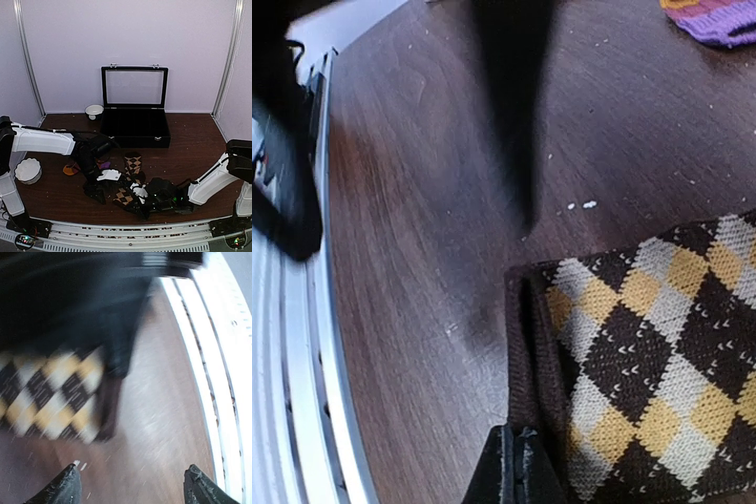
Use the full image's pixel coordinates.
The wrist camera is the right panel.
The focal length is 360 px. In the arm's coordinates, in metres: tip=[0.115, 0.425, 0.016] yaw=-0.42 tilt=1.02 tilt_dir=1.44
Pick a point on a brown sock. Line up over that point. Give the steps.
Brown sock: pixel (682, 347)
Going straight down, the gripper lands at: (525, 440)
Error right in the image ≈ 0.049 m
Error up in the image ≈ 0.020 m
Image right, in the arm's axes = (cos(yaw), sin(yaw)) = (cos(-0.42), sin(-0.42)) = (0.913, -0.408)
Image up, in the arm's axes = (-sin(yaw), cos(yaw)) = (0.408, 0.913)
Move = error right · image right + error up · image up = 0.049 · (0.913, -0.408) + 0.020 · (0.408, 0.913) = (0.053, -0.002) m
New position = tip + move = (0.115, 0.425) + (0.053, -0.002) = (0.168, 0.423) m
Distance to move = √(0.053² + (-0.002)²) = 0.053 m
Lined up before the move (within 0.02 m)? 0.053 ≥ 0.02, so no
